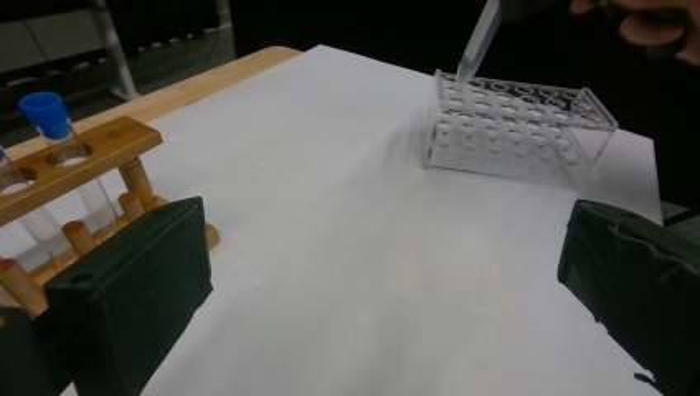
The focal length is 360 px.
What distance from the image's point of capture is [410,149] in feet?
1.279

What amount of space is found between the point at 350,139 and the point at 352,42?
992 mm

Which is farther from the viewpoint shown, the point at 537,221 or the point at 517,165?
the point at 517,165

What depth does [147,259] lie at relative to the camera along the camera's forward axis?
0.222 ft

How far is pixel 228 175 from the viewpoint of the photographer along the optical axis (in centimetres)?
33.4

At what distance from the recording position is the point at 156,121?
1.304 feet

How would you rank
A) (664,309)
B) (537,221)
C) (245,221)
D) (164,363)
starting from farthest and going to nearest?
(537,221) → (245,221) → (164,363) → (664,309)

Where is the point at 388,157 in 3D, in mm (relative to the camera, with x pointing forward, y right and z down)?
(374, 40, -43)

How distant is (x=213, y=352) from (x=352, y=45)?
4.063ft

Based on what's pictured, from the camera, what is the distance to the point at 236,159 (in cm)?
35.4

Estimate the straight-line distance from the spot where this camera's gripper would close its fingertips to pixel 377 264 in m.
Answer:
0.160

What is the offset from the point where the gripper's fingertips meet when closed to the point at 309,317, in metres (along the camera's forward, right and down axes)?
(0.117, -0.036, 0.069)

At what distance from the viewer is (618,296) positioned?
0.072 m

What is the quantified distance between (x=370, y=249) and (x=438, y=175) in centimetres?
12.4

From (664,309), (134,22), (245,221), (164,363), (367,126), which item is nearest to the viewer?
(664,309)

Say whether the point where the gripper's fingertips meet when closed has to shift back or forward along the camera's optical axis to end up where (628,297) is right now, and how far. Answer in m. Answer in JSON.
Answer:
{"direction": "back", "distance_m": 0.043}

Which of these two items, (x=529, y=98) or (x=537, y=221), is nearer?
(x=537, y=221)

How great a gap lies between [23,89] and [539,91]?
2.162 meters

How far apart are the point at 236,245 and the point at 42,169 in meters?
0.125

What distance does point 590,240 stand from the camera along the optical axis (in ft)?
0.258

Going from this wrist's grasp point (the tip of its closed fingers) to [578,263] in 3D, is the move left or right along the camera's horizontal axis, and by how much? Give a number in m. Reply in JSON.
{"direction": "right", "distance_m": 0.043}

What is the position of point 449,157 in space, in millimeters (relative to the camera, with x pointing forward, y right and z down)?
(358, 100, -41)

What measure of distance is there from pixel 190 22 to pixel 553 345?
263.0cm

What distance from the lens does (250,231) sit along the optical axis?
283 millimetres

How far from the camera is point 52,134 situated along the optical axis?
0.181m

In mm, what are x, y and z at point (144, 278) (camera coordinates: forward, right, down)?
(67, -38, 15)
